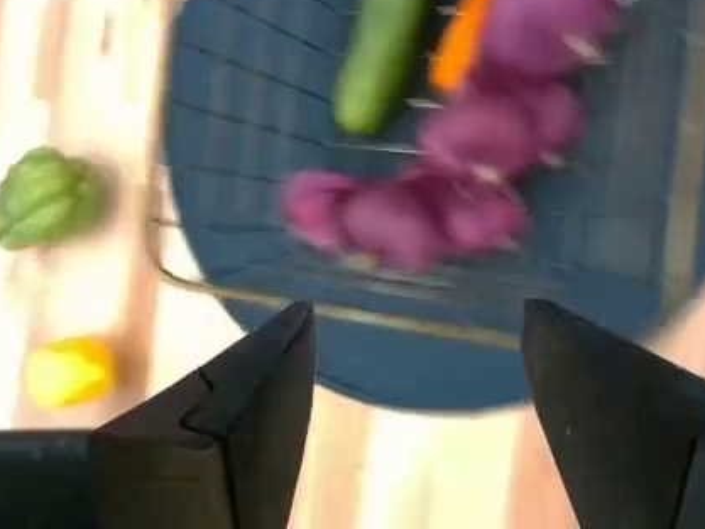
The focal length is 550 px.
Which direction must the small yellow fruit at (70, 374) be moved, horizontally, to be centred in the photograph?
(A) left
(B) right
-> (B)
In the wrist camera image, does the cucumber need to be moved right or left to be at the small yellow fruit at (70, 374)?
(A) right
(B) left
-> (B)
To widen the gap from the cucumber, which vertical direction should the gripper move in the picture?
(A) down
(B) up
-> (A)
